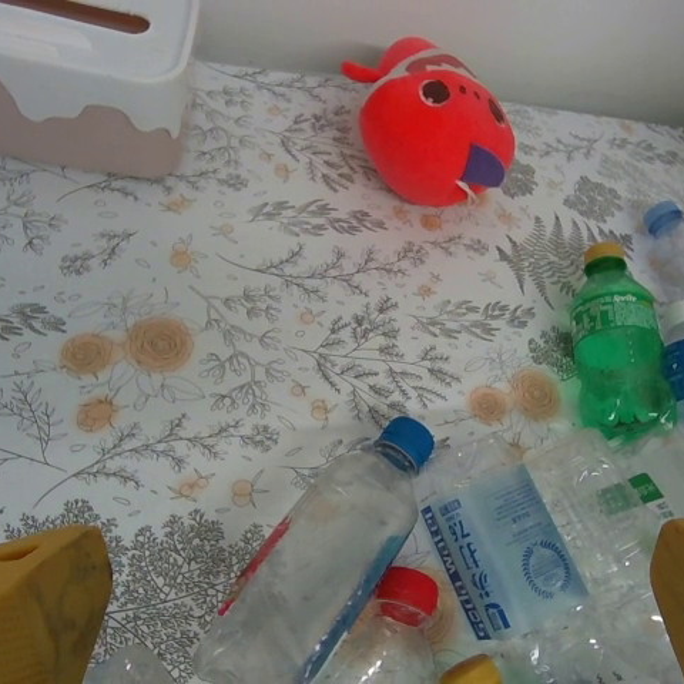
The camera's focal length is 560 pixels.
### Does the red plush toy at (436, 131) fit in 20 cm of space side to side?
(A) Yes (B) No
A

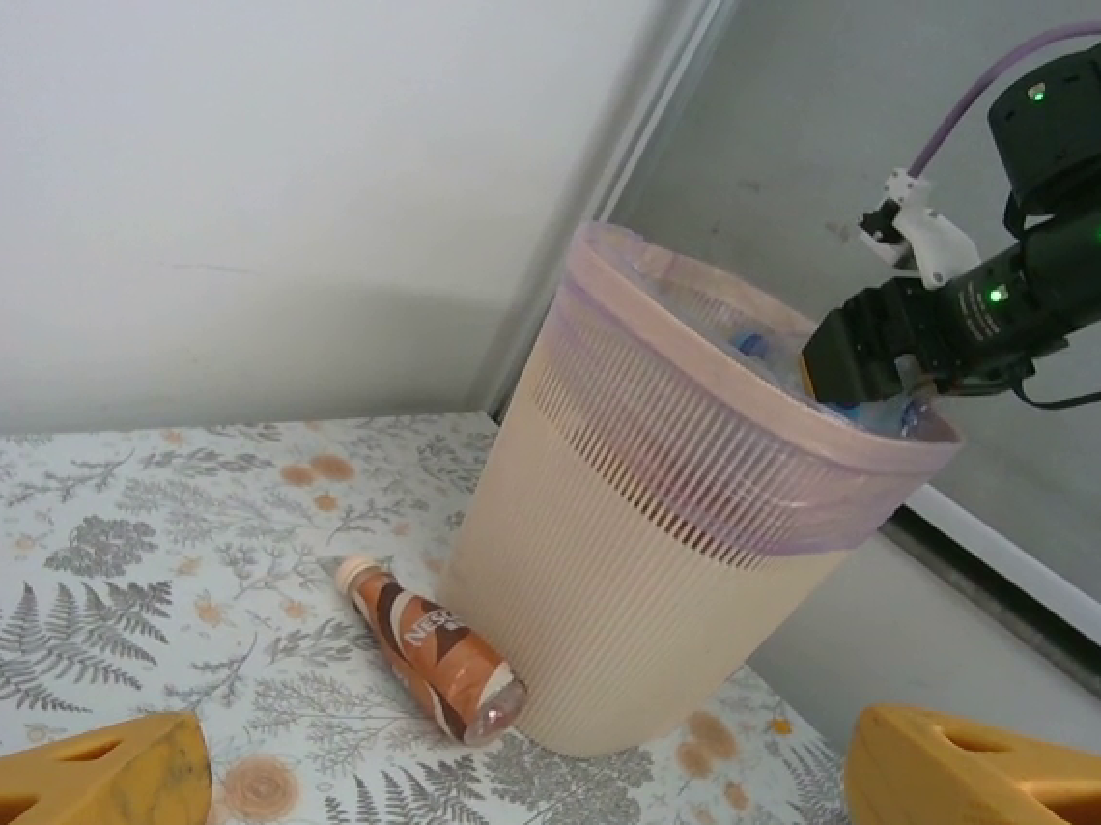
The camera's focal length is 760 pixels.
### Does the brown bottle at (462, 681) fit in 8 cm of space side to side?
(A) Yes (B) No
A

